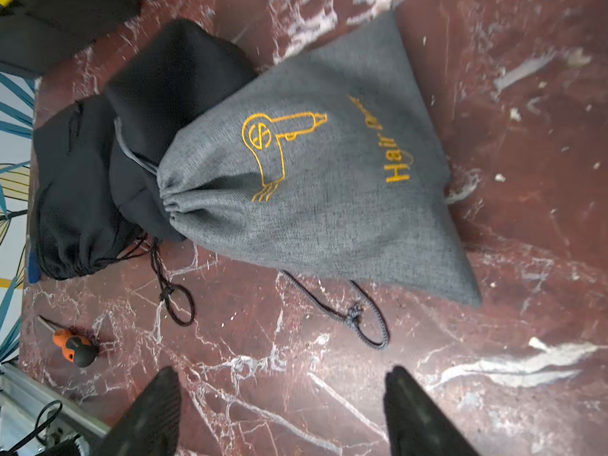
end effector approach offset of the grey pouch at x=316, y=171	5.1 inches
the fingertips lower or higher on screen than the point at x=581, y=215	lower
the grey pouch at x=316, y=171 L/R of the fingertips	right
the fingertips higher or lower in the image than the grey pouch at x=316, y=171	lower
